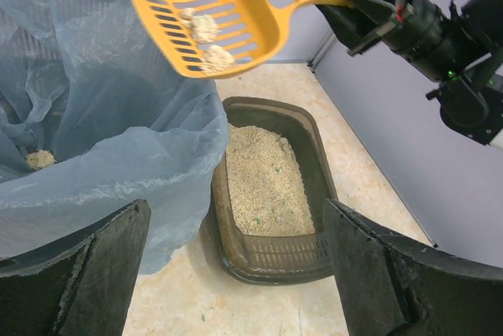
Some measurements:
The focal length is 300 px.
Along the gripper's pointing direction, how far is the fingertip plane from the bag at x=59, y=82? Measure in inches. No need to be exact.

That'd be 8 in.

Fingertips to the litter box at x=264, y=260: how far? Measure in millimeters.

roughly 337 mm

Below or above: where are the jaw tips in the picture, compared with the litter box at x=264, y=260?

In the picture, the jaw tips are above the litter box at x=264, y=260.

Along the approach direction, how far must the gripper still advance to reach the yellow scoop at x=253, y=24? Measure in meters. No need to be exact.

The yellow scoop at x=253, y=24 is 0.18 m ahead.

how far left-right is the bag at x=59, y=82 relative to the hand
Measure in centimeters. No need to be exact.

Roughly 20 cm to the left.

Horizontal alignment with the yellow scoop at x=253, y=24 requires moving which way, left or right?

Right, judging by the image.

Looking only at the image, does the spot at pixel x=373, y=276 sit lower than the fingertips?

Yes.

